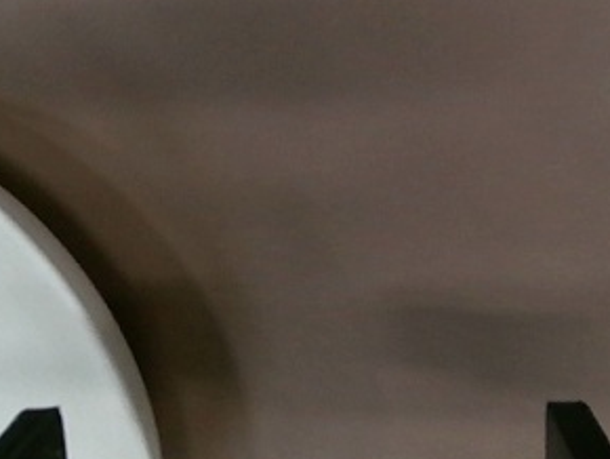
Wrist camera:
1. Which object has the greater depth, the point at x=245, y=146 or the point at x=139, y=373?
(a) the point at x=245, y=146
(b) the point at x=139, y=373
(b) the point at x=139, y=373
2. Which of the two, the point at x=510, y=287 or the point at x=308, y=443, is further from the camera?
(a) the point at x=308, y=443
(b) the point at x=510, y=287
(a) the point at x=308, y=443
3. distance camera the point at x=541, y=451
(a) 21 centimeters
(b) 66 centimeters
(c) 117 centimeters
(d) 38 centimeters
(a) 21 centimeters
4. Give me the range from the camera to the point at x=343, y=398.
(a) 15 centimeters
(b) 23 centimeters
(b) 23 centimeters
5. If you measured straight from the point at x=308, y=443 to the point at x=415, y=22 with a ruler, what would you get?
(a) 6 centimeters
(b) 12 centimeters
(b) 12 centimeters
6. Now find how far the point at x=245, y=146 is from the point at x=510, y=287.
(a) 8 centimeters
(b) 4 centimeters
(a) 8 centimeters
